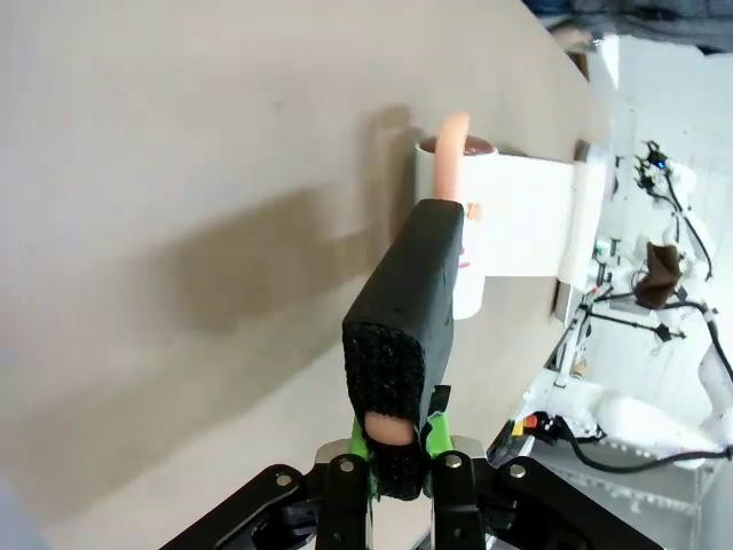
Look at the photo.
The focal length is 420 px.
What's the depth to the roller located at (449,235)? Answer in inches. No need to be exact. It's about 5 inches away.
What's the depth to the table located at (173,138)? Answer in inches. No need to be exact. It's about 5 inches away.
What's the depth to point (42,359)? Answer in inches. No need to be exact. It's about 4 inches away.
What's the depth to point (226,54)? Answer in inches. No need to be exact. It's about 5 inches away.
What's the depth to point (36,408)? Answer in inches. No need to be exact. It's about 4 inches away.
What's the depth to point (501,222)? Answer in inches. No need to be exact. It's about 13 inches away.
